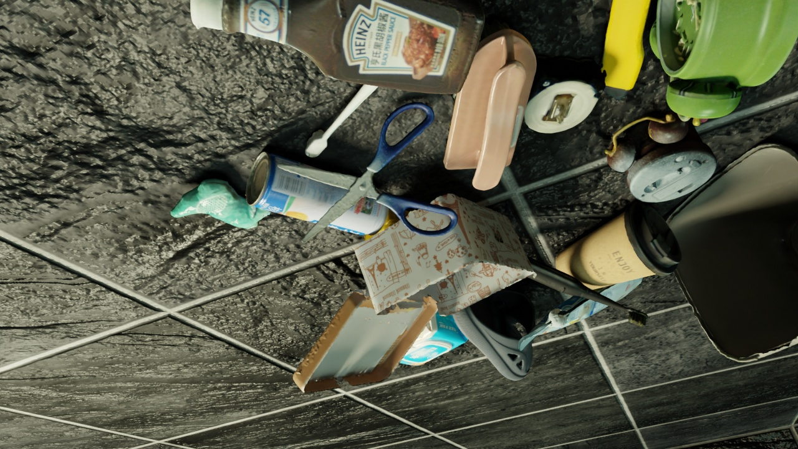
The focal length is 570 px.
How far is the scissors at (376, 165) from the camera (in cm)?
51.9
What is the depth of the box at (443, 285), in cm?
64.9
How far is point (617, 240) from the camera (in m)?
0.66
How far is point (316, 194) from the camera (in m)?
0.54
